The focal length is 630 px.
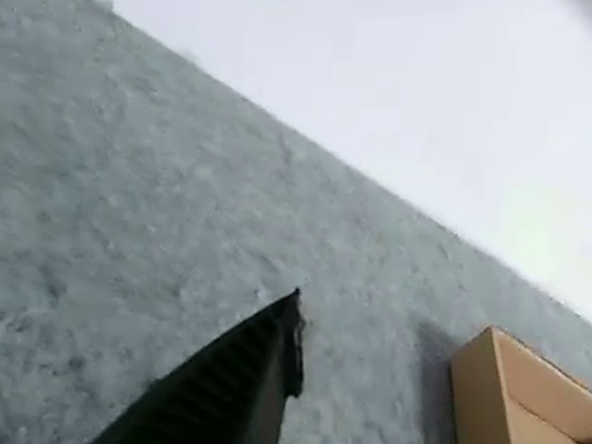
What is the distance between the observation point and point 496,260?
22.90 inches

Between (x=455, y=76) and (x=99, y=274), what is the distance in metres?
0.305

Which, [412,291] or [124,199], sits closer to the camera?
[124,199]

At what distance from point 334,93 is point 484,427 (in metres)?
0.258

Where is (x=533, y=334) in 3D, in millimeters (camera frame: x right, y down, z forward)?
(201, 96, 528)

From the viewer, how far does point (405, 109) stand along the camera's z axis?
1.592 ft

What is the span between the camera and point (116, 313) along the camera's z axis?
0.901ft

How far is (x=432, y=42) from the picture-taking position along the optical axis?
1.477 feet

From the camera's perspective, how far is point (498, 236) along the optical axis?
568 millimetres

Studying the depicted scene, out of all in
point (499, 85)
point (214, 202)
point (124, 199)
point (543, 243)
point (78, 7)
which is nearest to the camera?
point (124, 199)

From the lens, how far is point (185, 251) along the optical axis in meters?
0.326

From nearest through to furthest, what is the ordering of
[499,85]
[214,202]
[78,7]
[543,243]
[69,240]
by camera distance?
1. [69,240]
2. [214,202]
3. [78,7]
4. [499,85]
5. [543,243]

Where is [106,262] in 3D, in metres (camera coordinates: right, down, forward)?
(-0.084, 0.018, 0.290)

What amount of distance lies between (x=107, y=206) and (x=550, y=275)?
0.445m

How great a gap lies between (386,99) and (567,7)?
140 mm

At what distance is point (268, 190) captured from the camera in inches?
16.19

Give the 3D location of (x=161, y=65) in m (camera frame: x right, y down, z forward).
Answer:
(-0.089, -0.104, 0.430)

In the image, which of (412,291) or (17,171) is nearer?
(17,171)

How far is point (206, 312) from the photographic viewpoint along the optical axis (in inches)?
12.10

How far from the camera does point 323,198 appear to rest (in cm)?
45.2

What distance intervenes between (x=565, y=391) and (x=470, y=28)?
0.257m

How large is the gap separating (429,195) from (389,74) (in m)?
0.121

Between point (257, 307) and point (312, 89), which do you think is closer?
point (257, 307)
